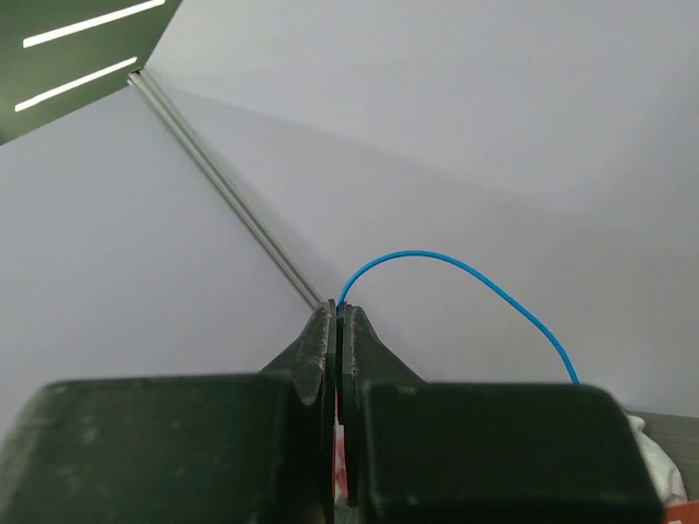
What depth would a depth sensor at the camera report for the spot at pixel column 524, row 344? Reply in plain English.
Somewhere near 29.3 inches.
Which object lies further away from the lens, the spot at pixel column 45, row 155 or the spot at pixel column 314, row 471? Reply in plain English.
The more distant is the spot at pixel column 45, row 155.
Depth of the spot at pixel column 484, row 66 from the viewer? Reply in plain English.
19.0 inches or so.
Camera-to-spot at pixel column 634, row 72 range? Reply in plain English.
Around 16.1 inches.
